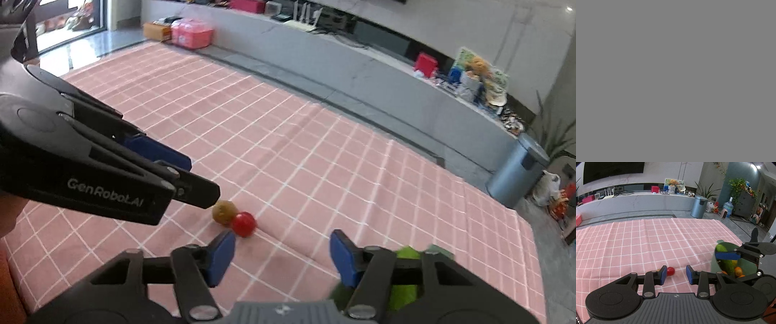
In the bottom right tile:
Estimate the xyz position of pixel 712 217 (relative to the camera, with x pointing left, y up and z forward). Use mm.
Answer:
(-781, 601, 1849)

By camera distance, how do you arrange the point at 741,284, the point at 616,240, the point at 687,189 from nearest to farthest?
the point at 741,284 → the point at 616,240 → the point at 687,189

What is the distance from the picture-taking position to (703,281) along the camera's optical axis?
0.259ft

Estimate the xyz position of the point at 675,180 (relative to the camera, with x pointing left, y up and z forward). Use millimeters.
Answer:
(14, 1218, 1458)

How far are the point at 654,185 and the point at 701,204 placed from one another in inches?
37.26

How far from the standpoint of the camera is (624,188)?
126.0 centimetres

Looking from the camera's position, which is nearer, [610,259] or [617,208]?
[610,259]

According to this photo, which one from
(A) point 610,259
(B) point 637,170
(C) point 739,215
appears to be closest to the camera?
(A) point 610,259

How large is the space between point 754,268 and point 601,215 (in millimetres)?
1925

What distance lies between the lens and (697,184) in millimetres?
1654

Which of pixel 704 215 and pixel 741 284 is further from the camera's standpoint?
pixel 704 215

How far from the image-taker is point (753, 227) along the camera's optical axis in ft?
7.433

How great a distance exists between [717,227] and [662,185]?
4.870 feet

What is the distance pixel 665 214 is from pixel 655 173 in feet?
2.686

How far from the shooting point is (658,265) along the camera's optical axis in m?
0.287

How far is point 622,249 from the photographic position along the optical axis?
0.998 feet

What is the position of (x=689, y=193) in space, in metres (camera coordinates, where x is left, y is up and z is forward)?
(-0.269, 1.019, 1.633)

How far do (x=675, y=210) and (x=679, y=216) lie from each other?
0.769ft

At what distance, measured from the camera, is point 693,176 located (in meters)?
1.512

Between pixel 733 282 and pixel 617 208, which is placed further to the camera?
pixel 617 208

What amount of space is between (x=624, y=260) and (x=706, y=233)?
41.1 cm

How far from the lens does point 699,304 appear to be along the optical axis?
4.9 centimetres

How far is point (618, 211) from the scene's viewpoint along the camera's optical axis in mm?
1292
